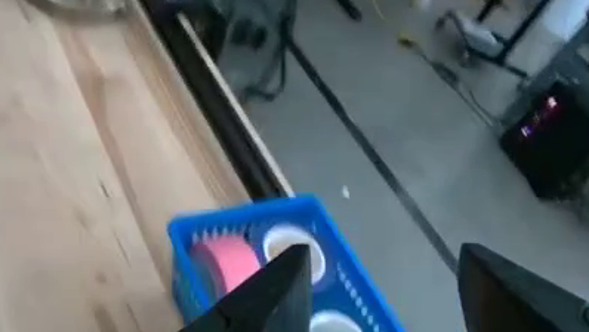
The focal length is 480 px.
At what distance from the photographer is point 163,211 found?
0.361 meters

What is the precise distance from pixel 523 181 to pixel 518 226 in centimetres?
42.7

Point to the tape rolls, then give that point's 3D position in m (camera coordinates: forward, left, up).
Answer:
[230,263], at (0.275, 0.035, -0.055)

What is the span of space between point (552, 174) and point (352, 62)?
1.245m

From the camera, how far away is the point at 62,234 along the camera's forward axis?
317 millimetres

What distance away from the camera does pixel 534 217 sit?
2.374 m

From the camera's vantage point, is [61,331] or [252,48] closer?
[61,331]

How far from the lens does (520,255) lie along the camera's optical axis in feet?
6.853

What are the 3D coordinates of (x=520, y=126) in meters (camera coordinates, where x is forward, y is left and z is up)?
(2.633, -1.296, 0.226)

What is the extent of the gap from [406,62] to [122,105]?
2.762 metres

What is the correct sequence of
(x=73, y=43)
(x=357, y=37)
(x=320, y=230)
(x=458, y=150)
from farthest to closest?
(x=357, y=37) > (x=458, y=150) > (x=73, y=43) > (x=320, y=230)

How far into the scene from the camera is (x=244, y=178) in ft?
1.356

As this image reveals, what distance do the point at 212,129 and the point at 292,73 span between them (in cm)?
190.5

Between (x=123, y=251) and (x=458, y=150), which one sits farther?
(x=458, y=150)

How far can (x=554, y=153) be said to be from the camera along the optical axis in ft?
8.018

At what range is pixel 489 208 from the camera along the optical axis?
2.247m

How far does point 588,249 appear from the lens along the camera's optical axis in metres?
2.366

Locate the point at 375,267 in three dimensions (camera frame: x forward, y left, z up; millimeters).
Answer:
(1666, -288, -358)
